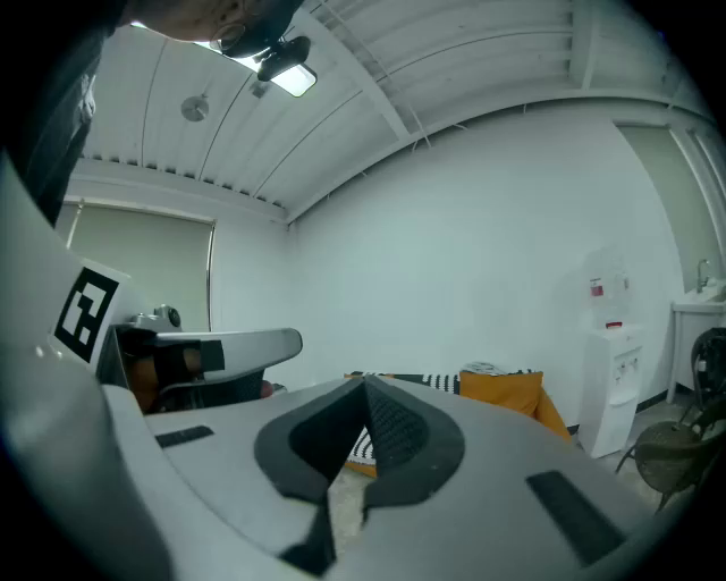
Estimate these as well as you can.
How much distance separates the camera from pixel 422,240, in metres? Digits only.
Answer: 1.31
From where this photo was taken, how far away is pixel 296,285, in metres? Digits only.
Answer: 2.25
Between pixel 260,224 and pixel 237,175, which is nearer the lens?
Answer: pixel 237,175
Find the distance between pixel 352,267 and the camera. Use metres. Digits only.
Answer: 1.71
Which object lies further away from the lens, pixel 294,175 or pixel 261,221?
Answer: pixel 261,221
